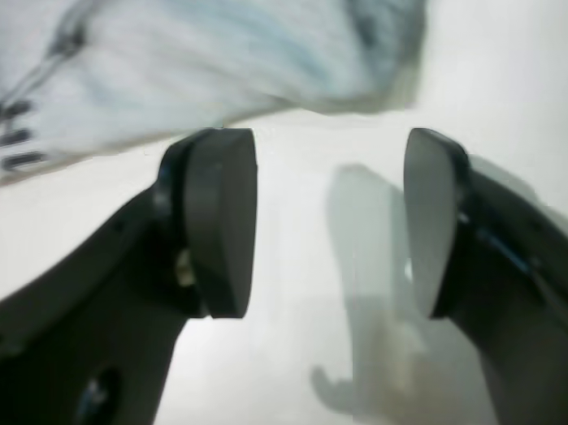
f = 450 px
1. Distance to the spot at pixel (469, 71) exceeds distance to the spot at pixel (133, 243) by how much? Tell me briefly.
About 5.8 cm further away.
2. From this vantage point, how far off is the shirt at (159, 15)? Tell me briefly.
Depth: 19.7 cm.
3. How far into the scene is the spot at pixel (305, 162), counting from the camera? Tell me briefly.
Close to 17.3 cm.
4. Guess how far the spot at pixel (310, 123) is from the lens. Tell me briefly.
Maybe 17.0 cm.
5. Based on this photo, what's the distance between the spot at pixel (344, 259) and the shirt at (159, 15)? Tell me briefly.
Approximately 13.1 cm.
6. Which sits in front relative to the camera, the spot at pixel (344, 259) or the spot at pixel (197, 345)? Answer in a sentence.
I'd say the spot at pixel (344, 259).
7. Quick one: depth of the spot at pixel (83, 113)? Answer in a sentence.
I'd say 22.7 cm.
